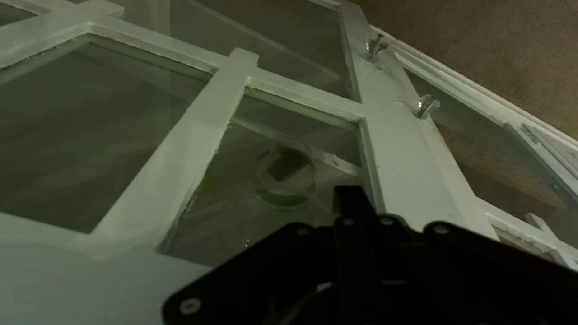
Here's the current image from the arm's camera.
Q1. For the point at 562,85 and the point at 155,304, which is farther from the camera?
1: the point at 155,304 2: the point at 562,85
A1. 2

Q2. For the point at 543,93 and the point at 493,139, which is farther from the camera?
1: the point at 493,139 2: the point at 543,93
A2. 2

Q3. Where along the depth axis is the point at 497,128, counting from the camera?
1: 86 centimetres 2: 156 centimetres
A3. 1

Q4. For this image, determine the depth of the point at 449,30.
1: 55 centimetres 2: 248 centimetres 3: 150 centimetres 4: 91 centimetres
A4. 4

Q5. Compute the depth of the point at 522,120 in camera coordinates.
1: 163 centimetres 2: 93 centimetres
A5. 2

